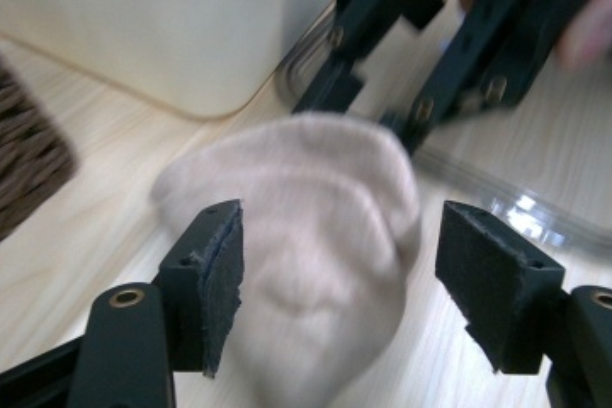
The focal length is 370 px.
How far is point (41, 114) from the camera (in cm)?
14.1
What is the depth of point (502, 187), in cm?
17.9
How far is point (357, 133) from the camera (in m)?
0.106
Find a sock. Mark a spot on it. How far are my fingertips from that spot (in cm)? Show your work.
Where the fingertips would meet: pixel (340, 228), depth ≈ 11.4 cm
Sock: pixel (315, 230), depth ≈ 10.8 cm
Forward = object depth - fingertip depth = 10.8 - 11.4 = -0.6 cm
Right of the fingertips ≈ -0.8 cm
Down from the fingertips ≈ 0.0 cm
Total distance = √(forward² + right² + down²) = √((-0.6)² + (-0.8)² + 0.0²) = 1.0 cm
